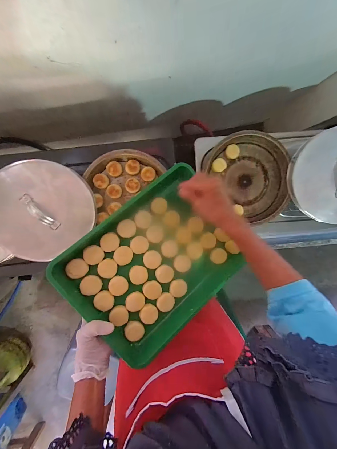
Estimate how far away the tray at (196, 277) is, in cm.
41.6
